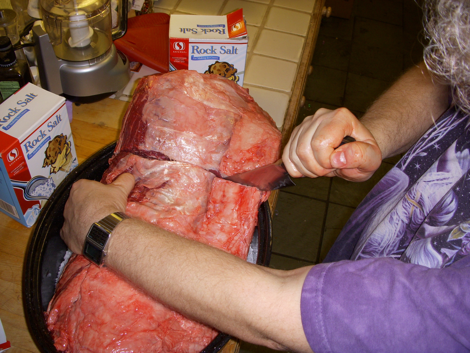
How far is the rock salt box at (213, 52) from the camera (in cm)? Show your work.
Endpoints: (169, 46), (247, 46)
Physical size ≈ 15.2 cm
Size in pixels = 247 - 169 = 78 px
Focal length ≈ 520 px
Depth = focal length × physical size / size in pixels = 520 × 15.2 / 78 = 101.3 cm
